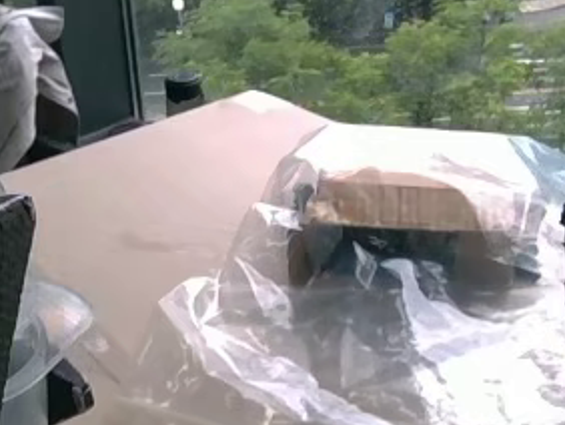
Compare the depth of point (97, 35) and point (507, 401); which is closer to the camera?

point (507, 401)

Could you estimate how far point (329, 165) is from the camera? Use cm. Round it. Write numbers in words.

fifty centimetres

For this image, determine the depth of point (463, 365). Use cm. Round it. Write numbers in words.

forty centimetres

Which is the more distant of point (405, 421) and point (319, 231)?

point (319, 231)

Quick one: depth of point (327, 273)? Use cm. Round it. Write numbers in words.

forty-six centimetres

